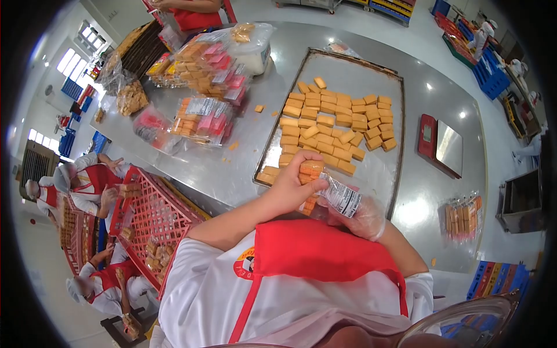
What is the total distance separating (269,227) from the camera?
275 millimetres

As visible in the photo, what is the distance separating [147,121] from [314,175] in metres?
0.449

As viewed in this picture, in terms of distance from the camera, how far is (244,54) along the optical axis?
1.274ft

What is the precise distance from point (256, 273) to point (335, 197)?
16.1 cm

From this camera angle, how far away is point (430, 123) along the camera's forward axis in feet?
1.268

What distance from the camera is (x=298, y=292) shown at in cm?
17.5

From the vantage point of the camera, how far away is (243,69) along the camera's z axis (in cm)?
40.7

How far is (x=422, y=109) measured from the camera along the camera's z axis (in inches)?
60.68

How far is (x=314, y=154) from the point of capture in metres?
0.273

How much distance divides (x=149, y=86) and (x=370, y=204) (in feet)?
3.197

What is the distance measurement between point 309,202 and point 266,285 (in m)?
0.166

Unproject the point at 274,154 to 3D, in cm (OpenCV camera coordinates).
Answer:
(-1.7, -4.7, 38.9)

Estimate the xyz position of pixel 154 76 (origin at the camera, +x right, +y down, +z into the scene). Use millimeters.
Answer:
(-542, -418, 518)

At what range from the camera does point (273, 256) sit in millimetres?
223

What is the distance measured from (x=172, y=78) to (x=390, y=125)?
0.755m

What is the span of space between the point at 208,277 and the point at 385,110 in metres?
0.508

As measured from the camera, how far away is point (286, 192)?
0.272 meters

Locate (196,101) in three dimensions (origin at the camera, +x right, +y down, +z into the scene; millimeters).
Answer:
(-215, -186, 380)
